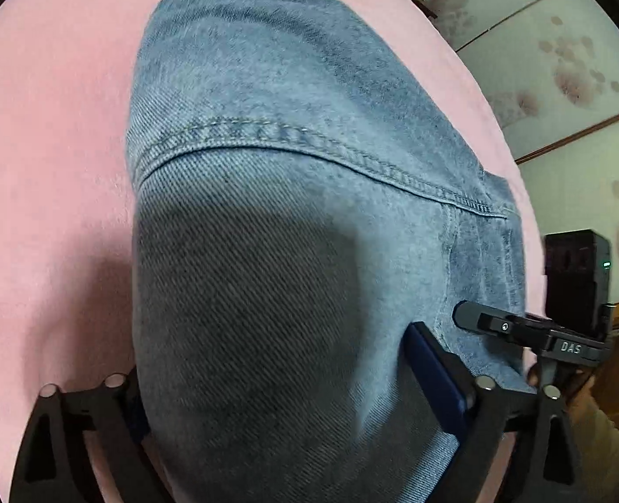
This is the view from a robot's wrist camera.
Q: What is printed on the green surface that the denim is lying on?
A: The surface is pink, not green.
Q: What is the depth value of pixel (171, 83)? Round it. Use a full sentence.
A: Pixel (171, 83) appears at a camera distance of 7 cm.
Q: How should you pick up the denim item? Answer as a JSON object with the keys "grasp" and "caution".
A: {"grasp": "pinch a fold or edge of the fabric between the jaws", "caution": "lift slowly so the fabric does not slip or unfold"}
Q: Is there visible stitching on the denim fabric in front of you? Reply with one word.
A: Yes
